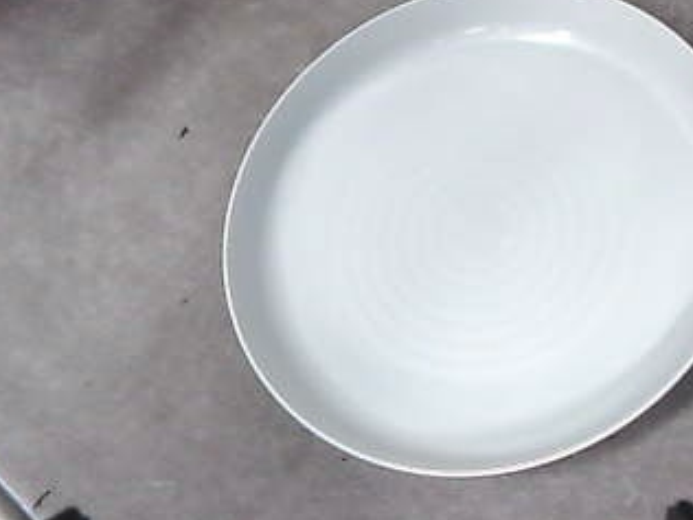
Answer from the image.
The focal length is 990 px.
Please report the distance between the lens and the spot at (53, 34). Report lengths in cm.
roughly 47.1 cm
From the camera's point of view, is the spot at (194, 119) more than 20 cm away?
yes
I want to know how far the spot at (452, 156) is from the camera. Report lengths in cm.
roughly 36.9 cm
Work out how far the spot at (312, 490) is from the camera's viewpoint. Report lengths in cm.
roughly 34.3 cm
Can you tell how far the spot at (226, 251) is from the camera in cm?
roughly 37.0 cm
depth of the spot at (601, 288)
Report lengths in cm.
roughly 33.0 cm
